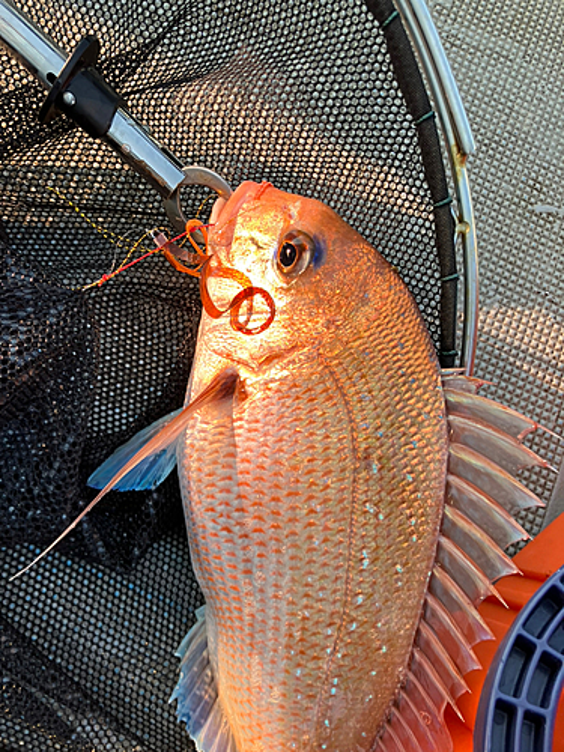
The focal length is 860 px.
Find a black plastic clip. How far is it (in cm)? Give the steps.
Pixel: (81, 92)
Endpoints: (80, 41), (89, 134)
Size in the image = sqrt((89 - 80)**2 + (134 - 41)**2) = 93 px
Actual size ~ 4.8 cm
Distance from the camera = focal length * actual size / size in the image = 860 * 4.8 / 93 = 44.4 cm
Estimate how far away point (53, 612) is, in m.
0.550
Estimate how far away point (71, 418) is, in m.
0.515
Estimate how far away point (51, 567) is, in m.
0.556
